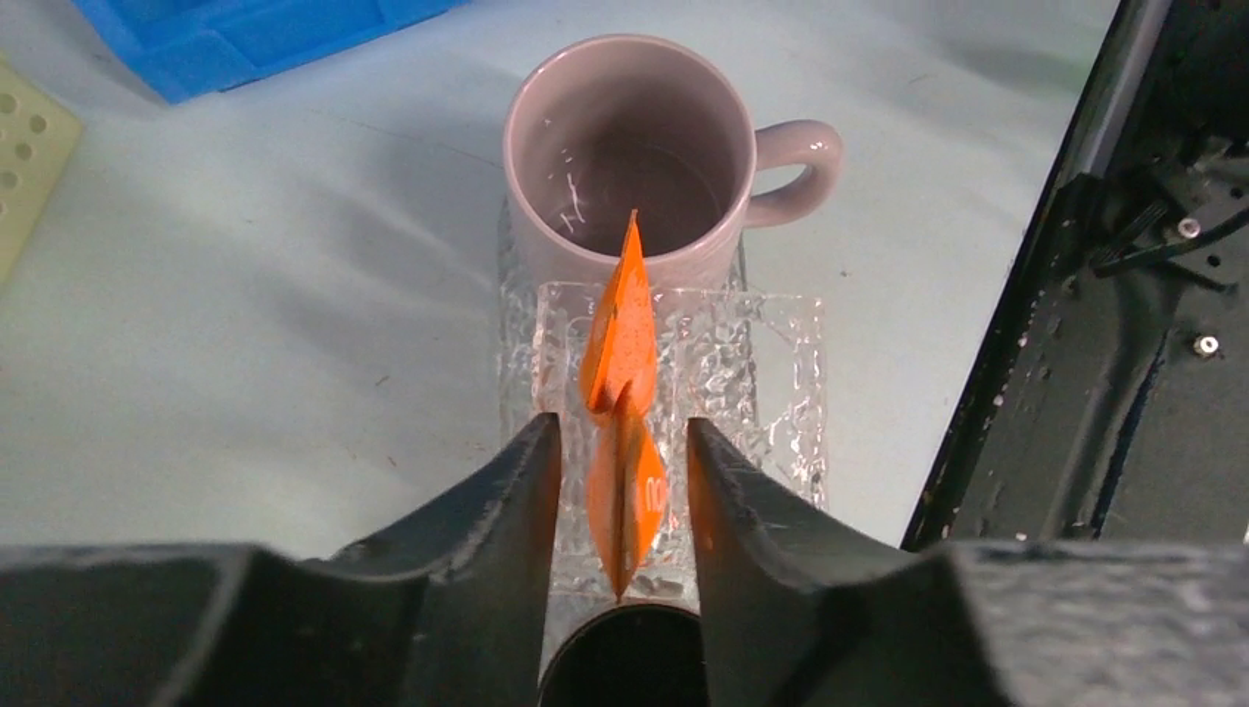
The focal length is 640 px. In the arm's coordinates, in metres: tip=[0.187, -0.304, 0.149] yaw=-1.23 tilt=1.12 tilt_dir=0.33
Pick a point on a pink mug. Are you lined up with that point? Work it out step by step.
Pink mug: pixel (634, 133)
Going straight down, the gripper lands at: (622, 435)
Offset right in the picture ≈ 0.005 m
Offset up in the picture ≈ 0.143 m
Picture right, in the arm's axes = (cos(yaw), sin(yaw)) = (cos(-1.23), sin(-1.23)) = (0.334, -0.942)
Picture up, in the arm's axes = (-sin(yaw), cos(yaw)) = (0.942, 0.334)
Move = offset right × picture right + offset up × picture up = 0.005 × (0.334, -0.942) + 0.143 × (0.942, 0.334) = (0.136, 0.043) m
New position = tip + move = (0.187, -0.304) + (0.136, 0.043) = (0.323, -0.261) m
Distance to move = √(0.136² + 0.043²) = 0.143 m
Lined up (within 0.02 m)? 0.143 ≥ 0.02, so no
